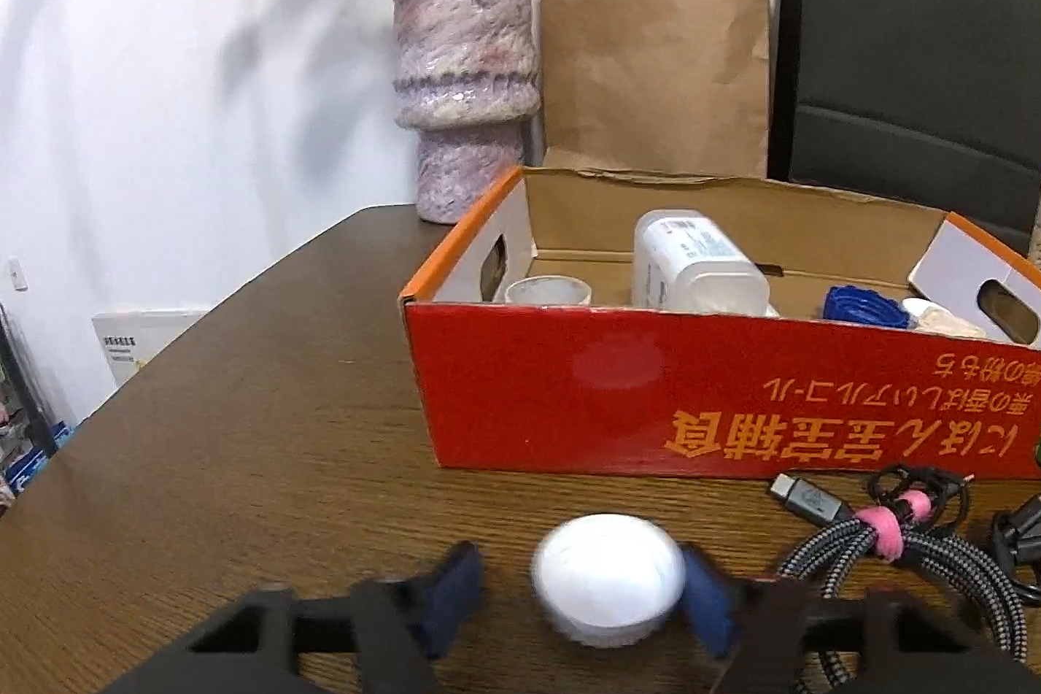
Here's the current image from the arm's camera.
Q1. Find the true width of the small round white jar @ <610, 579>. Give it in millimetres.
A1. Around 39 mm, I'd say.

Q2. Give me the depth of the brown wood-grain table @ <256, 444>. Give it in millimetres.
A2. I'd say 217 mm.

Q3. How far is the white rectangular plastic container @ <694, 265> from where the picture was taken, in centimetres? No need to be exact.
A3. The white rectangular plastic container @ <694, 265> sits about 21 cm away.

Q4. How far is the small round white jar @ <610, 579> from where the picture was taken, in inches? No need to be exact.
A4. 5 in.

